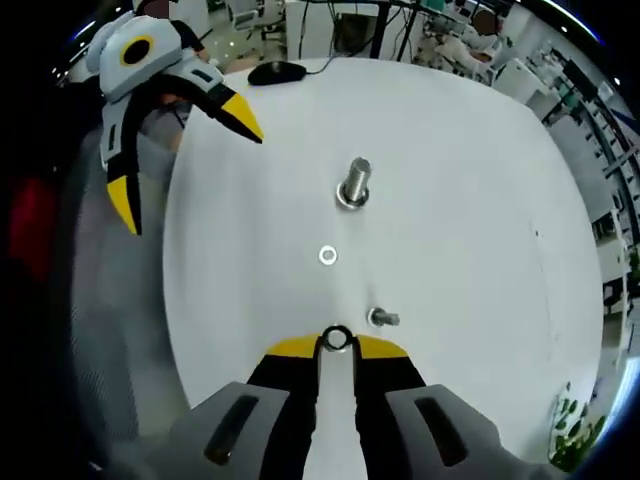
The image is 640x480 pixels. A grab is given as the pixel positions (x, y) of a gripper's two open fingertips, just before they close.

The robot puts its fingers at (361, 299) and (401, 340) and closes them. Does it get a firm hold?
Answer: Yes

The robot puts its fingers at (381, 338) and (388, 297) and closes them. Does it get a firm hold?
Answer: Yes

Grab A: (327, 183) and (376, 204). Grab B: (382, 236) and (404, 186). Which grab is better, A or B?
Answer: A

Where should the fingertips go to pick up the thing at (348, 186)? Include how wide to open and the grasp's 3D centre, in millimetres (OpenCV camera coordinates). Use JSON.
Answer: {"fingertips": [[336, 179], [375, 191]], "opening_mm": 40, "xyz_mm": [28, -58, 201]}

